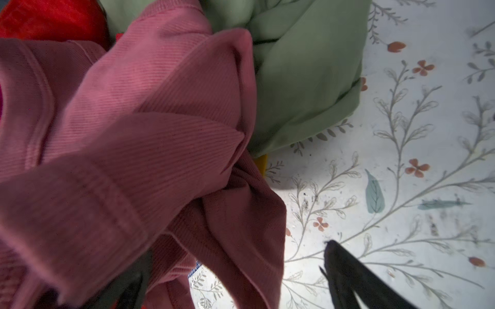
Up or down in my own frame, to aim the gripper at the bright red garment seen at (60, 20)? up
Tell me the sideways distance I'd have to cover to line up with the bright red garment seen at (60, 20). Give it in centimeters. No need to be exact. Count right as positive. -14
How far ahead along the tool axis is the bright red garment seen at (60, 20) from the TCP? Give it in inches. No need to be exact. 4
